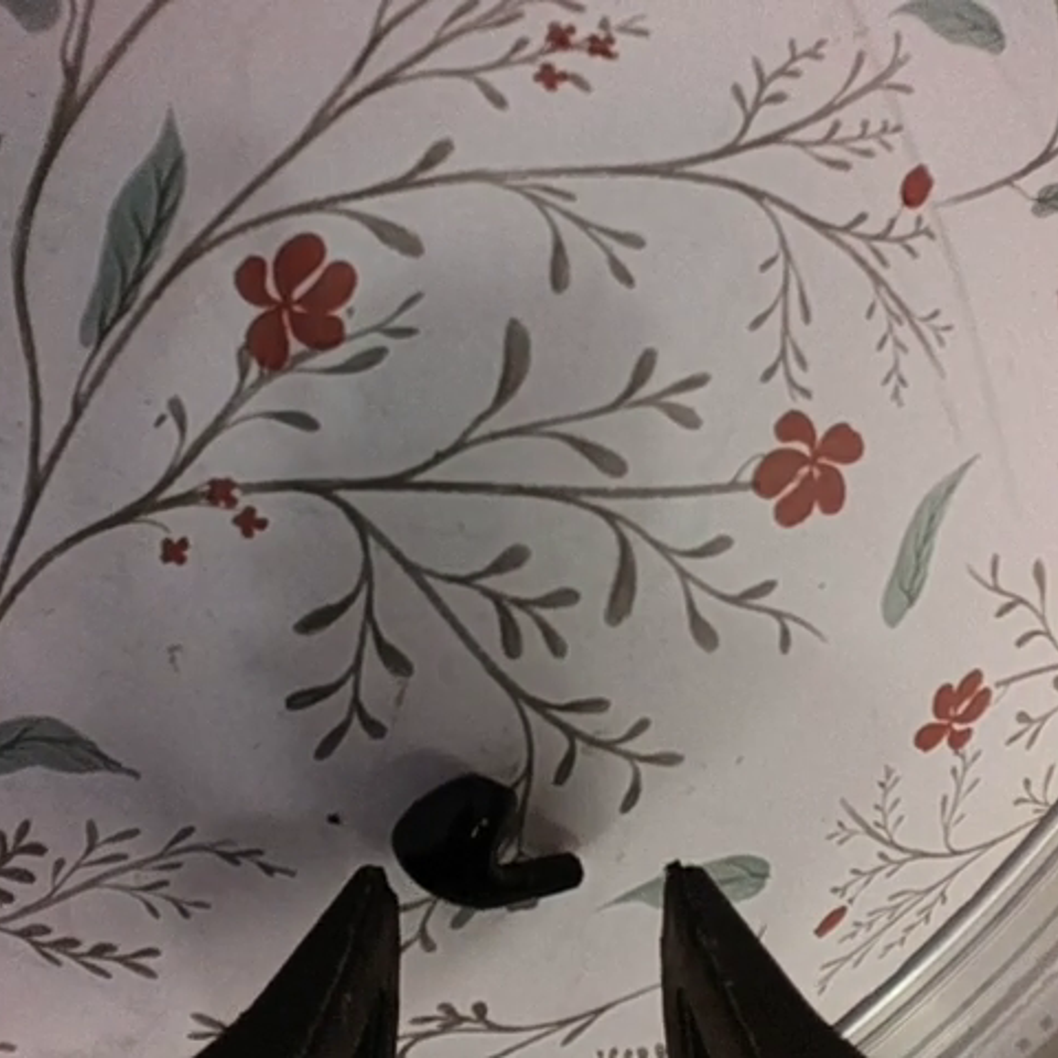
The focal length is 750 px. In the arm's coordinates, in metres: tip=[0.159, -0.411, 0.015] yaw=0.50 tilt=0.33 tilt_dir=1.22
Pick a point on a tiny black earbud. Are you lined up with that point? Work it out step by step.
Tiny black earbud: at (450, 838)
Where the gripper would land: (511, 847)
Offset right in the image: about -0.009 m
Offset up in the image: about 0.003 m
Image right, in the arm's axes = (cos(yaw), sin(yaw)) = (cos(0.50), sin(0.50)) = (0.878, 0.479)
Image up, in the arm's axes = (-sin(yaw), cos(yaw)) = (-0.479, 0.878)
Move = offset right * image right + offset up * image up = -0.009 * (0.878, 0.479) + 0.003 * (-0.479, 0.878) = (-0.009, -0.002) m
Target = tip + move = (0.159, -0.411) + (-0.009, -0.002) = (0.150, -0.413) m
Distance to move = sqrt((-0.009)^2 + (-0.002)^2) = 0.009 m
Lined up (within 0.02 m)? 0.009 < 0.02, so yes
